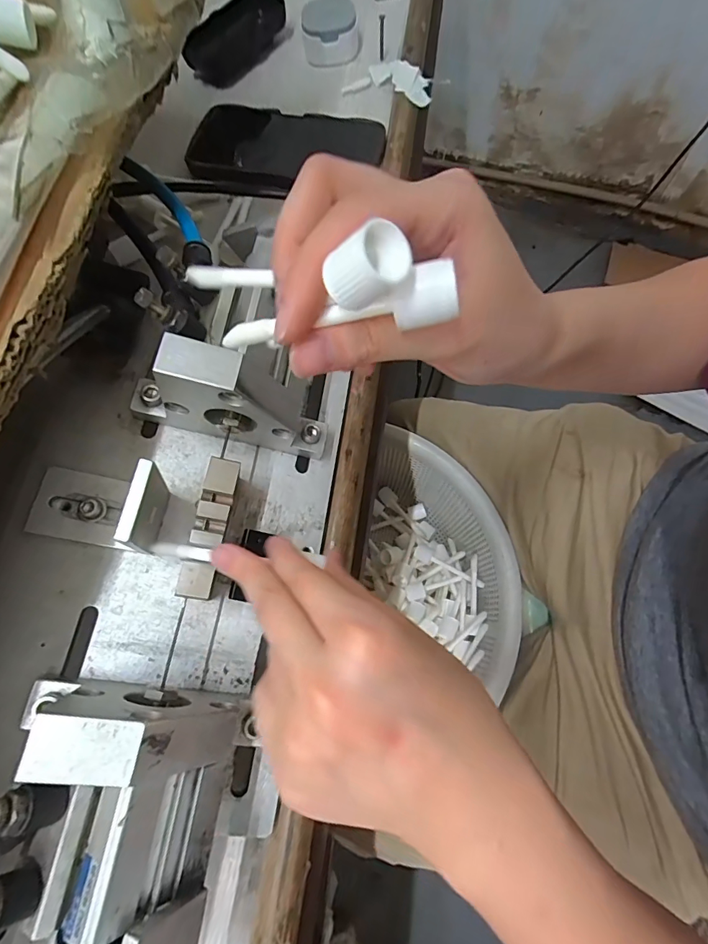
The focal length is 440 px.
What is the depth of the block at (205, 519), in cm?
21.6
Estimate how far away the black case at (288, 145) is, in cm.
38.3
